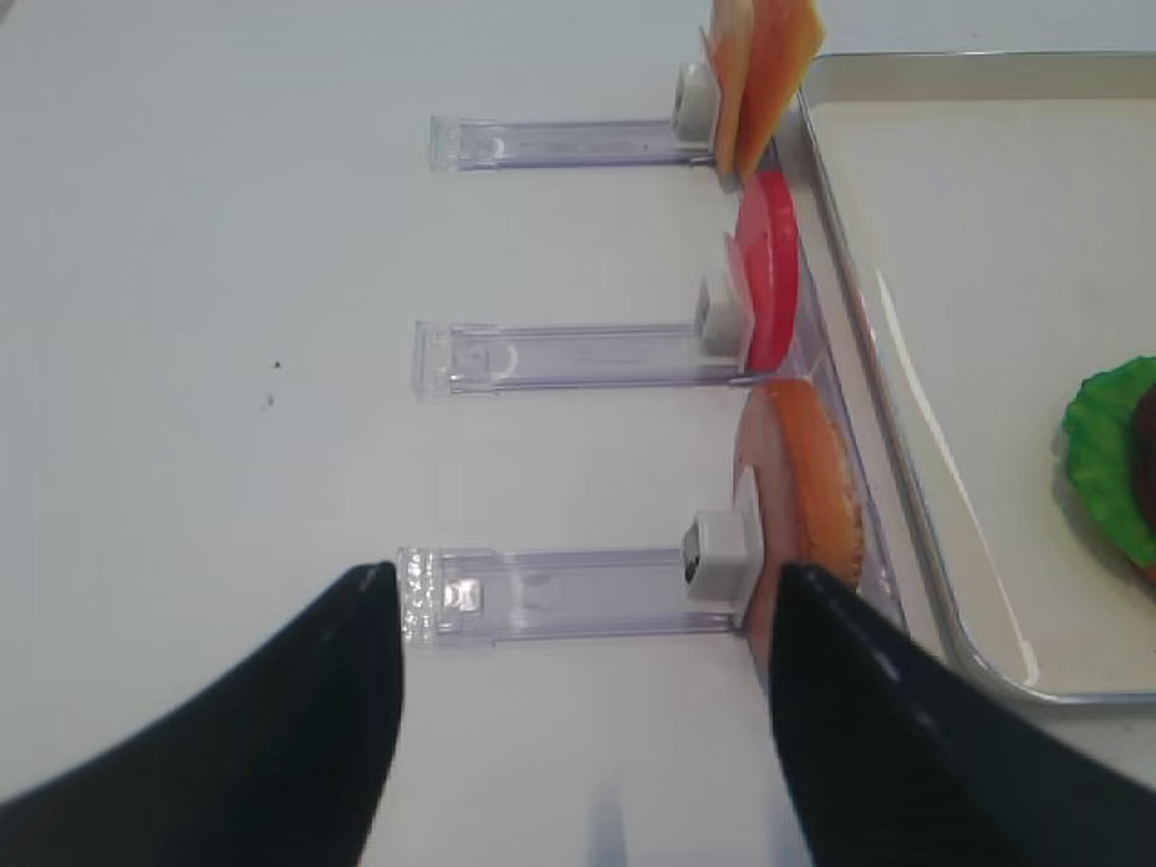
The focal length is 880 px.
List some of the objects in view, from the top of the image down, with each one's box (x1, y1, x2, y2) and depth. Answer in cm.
orange toy cheese slice: [735, 0, 825, 181]; 40.9 cm
white tray: [802, 54, 1156, 703]; 45.9 cm
clear plastic rail: [428, 117, 713, 172]; 48.9 cm
red toy tomato slice: [735, 170, 800, 372]; 34.9 cm
clear plastic rail: [412, 322, 746, 401]; 40.0 cm
green toy lettuce: [1062, 358, 1156, 569]; 35.2 cm
clear plastic rail: [397, 547, 735, 647]; 33.3 cm

